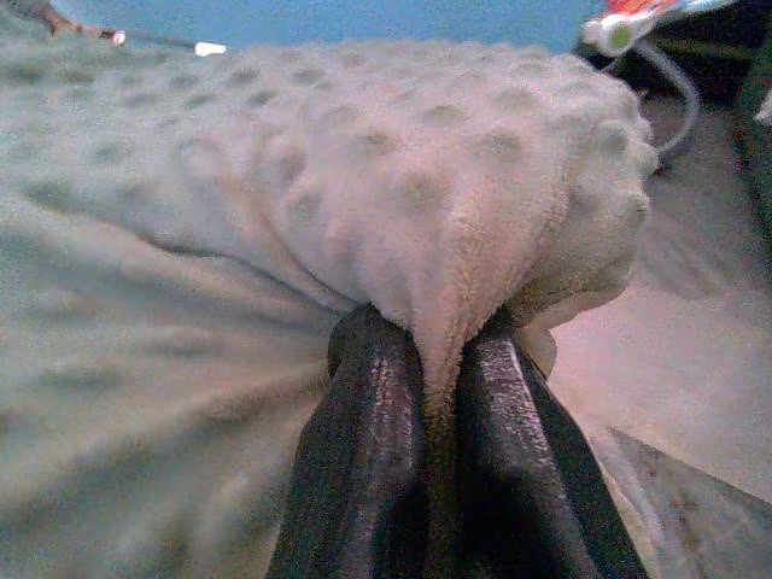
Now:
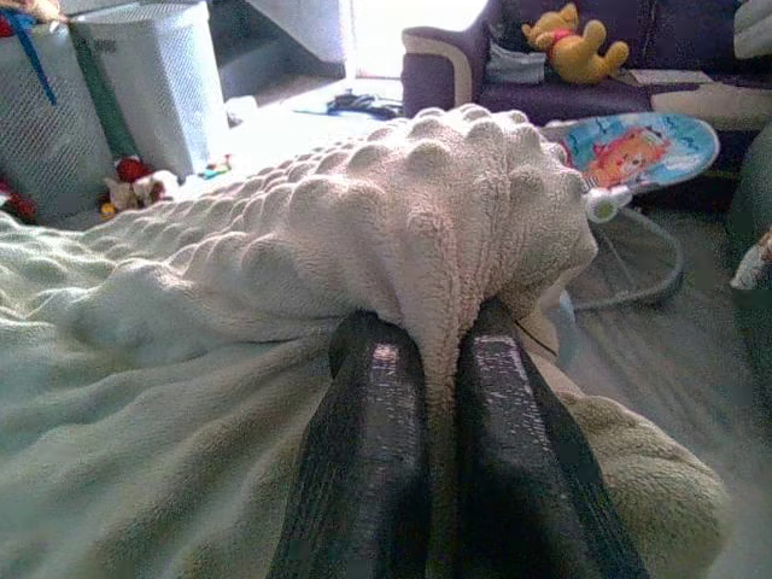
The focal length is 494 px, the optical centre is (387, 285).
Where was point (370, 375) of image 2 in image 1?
on the gripper
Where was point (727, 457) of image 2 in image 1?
[730, 308]
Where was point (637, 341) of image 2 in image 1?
hidden
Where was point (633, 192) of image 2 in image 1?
[656, 18]
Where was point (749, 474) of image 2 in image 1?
[752, 324]
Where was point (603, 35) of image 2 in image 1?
out of view
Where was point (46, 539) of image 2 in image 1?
out of view
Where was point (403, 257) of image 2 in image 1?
moved
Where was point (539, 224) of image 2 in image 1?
moved
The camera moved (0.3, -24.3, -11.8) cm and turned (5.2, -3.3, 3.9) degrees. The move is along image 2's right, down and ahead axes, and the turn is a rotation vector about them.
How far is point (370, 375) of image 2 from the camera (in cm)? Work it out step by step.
Same point in image 1: it moves with the camera, so can't triangulate
Depth by eye ~ 6.7 cm
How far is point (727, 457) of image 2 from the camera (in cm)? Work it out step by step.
Same point in image 1: (730, 308)
Lens distortion: small
With the camera's turn undone = (730, 308) rotated by (-5.2, 3.3, -3.9) degrees = (779, 330)
Disparity in y = 330 - 457 = -127 px
Pixels from centre = 330 - 285 = 45 px
Depth = (focal length * move down - pixels from centre * move ahead) / disparity = (494 * (-24.3) - 45 * (-11.8)) / (-127) = (-12004.2 - (-531)) / (-127) = -11473.2 / (-127) = 90.3 cm
